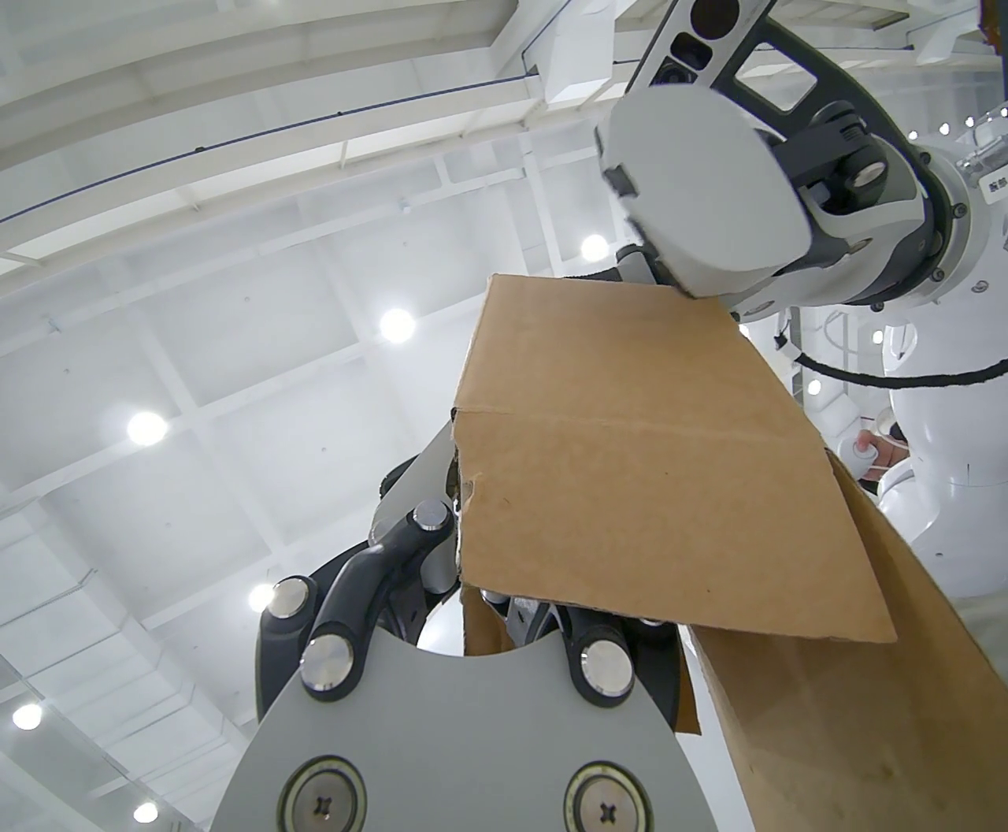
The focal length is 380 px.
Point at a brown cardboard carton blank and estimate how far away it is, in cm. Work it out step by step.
Location: (639, 466)
Edges: (454, 435), (830, 471)
Size in pixels = √((830 - 454)² + (471 - 435)²) = 378 px
Physical size ≈ 7.6 cm
Depth = focal length · physical size / size in pixels = 380 · 7.6 / 378 = 7.6 cm
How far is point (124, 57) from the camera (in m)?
1.894
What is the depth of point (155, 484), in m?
3.320
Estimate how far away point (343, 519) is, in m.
3.627
